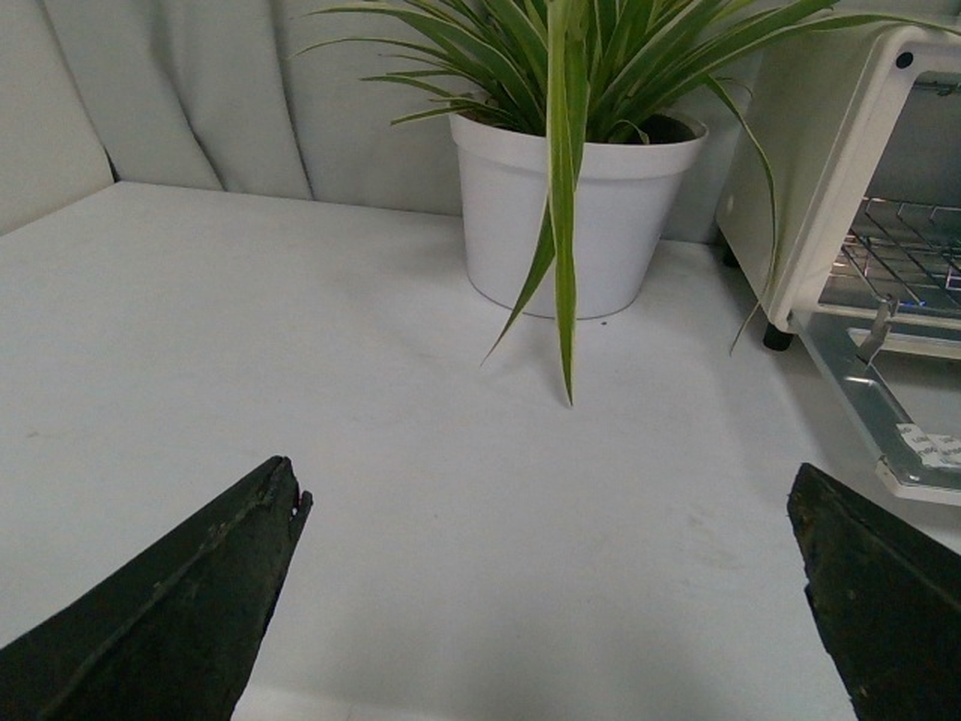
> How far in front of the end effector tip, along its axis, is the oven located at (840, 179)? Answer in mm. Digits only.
256
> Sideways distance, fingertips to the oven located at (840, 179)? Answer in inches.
7.4 to the right
